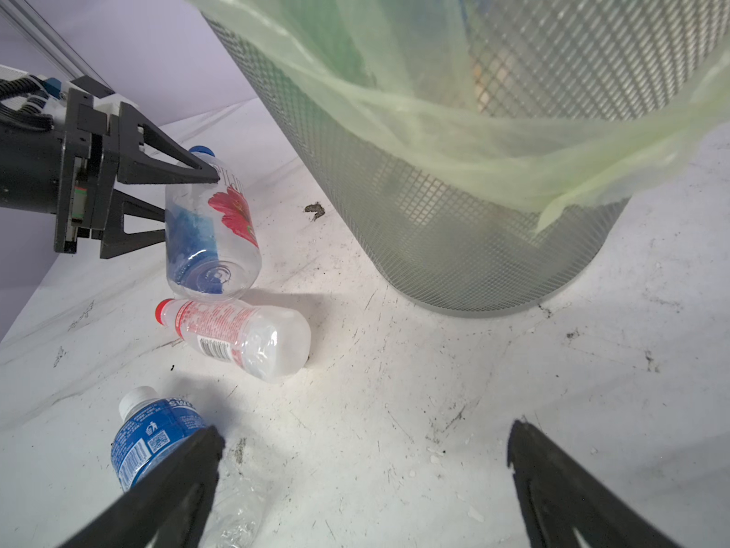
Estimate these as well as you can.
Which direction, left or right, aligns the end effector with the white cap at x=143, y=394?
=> Left
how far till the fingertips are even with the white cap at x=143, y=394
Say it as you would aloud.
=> One hundred thirty-six millimetres
